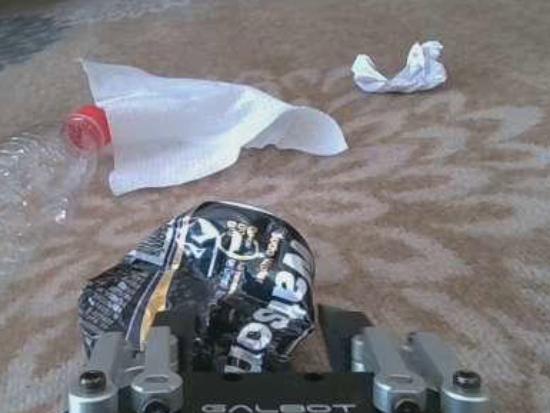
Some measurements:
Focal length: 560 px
[request] Depth estimate for the tiny white scrap at (405, 80), please. (in centimetres) Answer in a sentence.
[reply] From where the picture was taken, the tiny white scrap at (405, 80) is about 43 cm away.
[request] Is the white sheet at (195, 119) less than 83 cm out from the lens? True or false?
[reply] true
[request] what depth is the dark shiny wrapper at (223, 277) at
(in centimetres) Answer in a sentence.
[reply] The depth of the dark shiny wrapper at (223, 277) is 22 cm.
[request] From where this photo was taken, how far away is the point at (26, 289), in centimetres? Answer in a sentence.
[reply] From where the picture was taken, the point at (26, 289) is about 30 cm away.
[request] What's the camera's distance to the point at (92, 256), in centimetres? Answer in a sentence.
[reply] Looking through the camera, the point at (92, 256) is about 32 cm away.
[request] At what distance from the camera does the point at (516, 267) appear, in centimetres? Answer in a sentence.
[reply] The scene depth at the point at (516, 267) is 26 cm.
[request] What is the distance between the tiny white scrap at (405, 80) and the white sheet at (195, 119), measured point to point, in centimetres? Answer in a sentence.
[reply] Measured point to point, the tiny white scrap at (405, 80) and the white sheet at (195, 119) are 16 cm apart.
